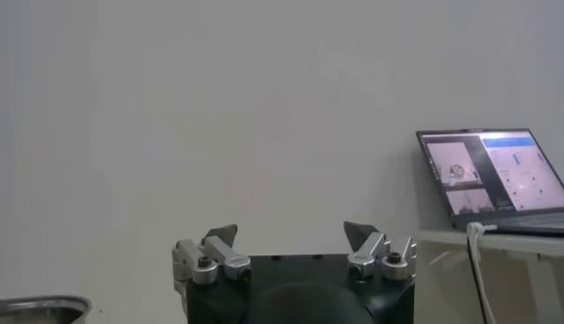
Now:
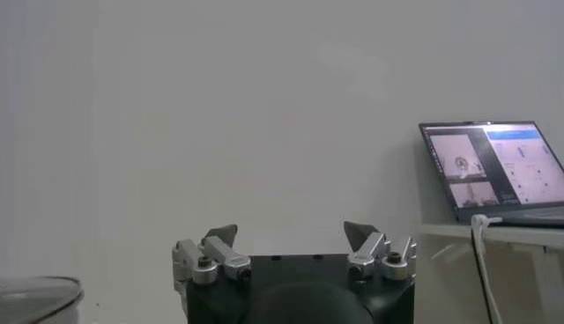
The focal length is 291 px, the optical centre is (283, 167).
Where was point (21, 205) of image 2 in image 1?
[24, 213]
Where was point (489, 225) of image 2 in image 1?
[484, 233]
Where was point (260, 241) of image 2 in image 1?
[260, 248]
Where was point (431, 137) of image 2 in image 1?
[428, 145]
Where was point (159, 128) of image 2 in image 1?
[161, 136]
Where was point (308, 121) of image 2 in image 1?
[308, 129]
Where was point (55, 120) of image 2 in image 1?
[58, 128]
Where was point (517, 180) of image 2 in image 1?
[512, 186]
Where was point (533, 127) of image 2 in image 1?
[528, 134]
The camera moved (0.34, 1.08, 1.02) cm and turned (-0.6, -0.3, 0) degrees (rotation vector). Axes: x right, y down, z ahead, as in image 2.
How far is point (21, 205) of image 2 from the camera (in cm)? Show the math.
Match in image 1: (24, 213)
Lens distortion: small
Corrected for the turn = (24, 213) rotated by (0.6, 0.3, 0) degrees = (27, 210)
Disparity in x = 27 - 21 = 6 px, too small to triangulate
Depth ~ 57.7 cm
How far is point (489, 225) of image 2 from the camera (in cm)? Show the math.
Match in image 1: (484, 233)
Lens distortion: small
Corrected for the turn = (484, 233) rotated by (0.6, 0.3, 0) degrees = (486, 230)
Disparity in y = 230 - 225 = 5 px, too small to triangulate
Depth ~ 50.8 cm
